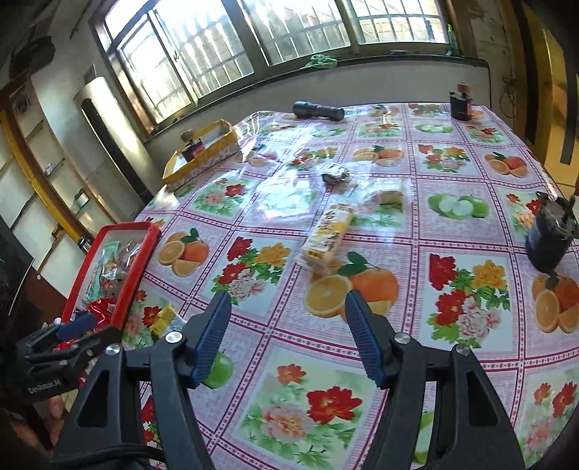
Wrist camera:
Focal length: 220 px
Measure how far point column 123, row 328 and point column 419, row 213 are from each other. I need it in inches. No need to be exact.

16

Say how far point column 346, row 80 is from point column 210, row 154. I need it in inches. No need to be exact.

39

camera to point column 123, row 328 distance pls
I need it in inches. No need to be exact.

9

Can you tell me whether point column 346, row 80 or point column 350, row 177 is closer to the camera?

point column 350, row 177

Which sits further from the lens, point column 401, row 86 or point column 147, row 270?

point column 401, row 86

